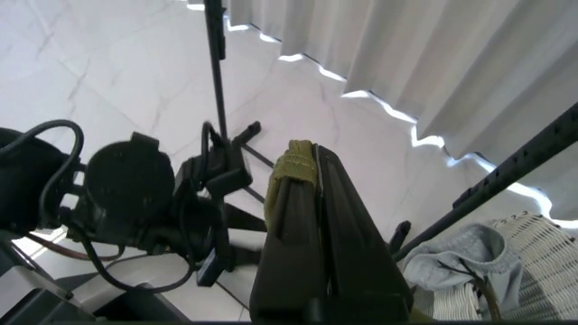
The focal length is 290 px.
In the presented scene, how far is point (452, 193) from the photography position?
3.957 ft

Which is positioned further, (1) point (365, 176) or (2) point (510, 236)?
(1) point (365, 176)

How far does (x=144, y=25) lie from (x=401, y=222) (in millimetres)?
1662

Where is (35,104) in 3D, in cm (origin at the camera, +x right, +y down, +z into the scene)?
(-106.4, -24.8, 122.7)

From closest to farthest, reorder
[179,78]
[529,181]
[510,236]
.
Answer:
1. [510,236]
2. [529,181]
3. [179,78]

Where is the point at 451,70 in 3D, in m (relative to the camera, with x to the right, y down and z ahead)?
(0.654, -0.363, 1.143)

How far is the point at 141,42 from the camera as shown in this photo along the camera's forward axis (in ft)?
5.04

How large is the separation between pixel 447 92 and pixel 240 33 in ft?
3.77

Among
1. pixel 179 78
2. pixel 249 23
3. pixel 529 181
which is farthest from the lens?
pixel 249 23

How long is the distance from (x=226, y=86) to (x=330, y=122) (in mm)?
534

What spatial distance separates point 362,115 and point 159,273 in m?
1.10

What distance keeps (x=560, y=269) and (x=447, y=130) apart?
28.90 inches

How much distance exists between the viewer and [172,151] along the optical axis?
1173 millimetres

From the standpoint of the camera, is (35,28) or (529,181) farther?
(35,28)

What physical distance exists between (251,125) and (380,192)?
60.4 cm

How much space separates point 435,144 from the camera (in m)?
1.34

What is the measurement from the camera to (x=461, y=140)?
122.7 cm

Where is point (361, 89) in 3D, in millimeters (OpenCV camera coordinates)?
(379, -364, 1458)

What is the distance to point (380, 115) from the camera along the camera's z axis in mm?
1418

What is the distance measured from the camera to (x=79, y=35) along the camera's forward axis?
1.51 meters

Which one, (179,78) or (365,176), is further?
(179,78)

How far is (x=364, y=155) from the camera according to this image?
127.0 cm

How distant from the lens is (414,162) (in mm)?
1279
